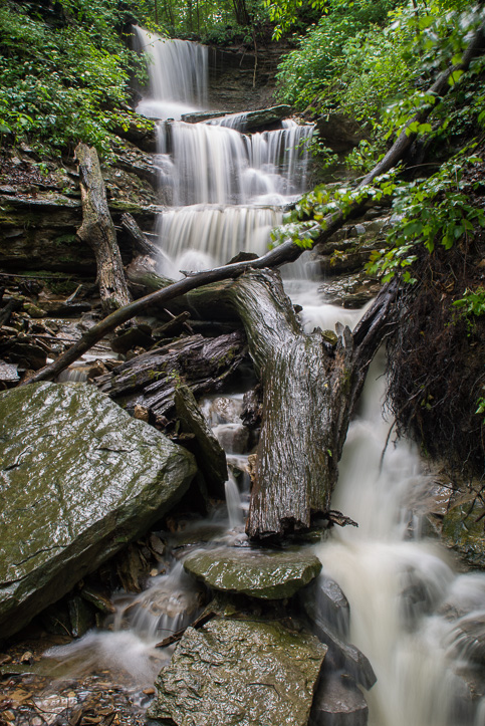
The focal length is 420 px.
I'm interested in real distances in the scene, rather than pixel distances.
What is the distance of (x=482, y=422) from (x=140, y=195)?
28.6 feet

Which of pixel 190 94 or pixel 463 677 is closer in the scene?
pixel 463 677

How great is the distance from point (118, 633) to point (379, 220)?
6.76 m

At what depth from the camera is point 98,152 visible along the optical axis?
8.64 meters

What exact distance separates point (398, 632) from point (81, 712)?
191 cm

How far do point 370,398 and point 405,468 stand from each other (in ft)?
3.24

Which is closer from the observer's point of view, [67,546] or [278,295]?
[67,546]

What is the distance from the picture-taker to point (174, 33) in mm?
17488

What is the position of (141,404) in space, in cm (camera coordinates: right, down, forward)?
(-107, 44, 445)

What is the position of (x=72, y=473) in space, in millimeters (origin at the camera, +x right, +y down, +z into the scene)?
(-1306, 852, 3252)

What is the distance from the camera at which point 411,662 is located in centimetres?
255

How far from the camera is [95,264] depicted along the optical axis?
7778 mm

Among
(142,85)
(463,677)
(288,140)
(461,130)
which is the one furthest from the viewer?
(142,85)

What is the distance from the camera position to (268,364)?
4.64 metres

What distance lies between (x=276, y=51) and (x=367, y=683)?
20564 mm

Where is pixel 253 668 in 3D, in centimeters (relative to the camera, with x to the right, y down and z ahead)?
(6, 165, 227)

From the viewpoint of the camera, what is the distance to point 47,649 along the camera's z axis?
2639 mm

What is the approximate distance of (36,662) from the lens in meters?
2.53

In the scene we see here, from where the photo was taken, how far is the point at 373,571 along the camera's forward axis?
9.74ft

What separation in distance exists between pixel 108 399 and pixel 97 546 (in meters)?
1.51

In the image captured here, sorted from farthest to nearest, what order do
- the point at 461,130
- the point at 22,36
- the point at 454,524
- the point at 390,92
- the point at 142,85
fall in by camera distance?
1. the point at 142,85
2. the point at 22,36
3. the point at 390,92
4. the point at 461,130
5. the point at 454,524

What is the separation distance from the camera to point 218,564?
2.87 meters

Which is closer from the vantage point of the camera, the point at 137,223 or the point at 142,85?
the point at 137,223
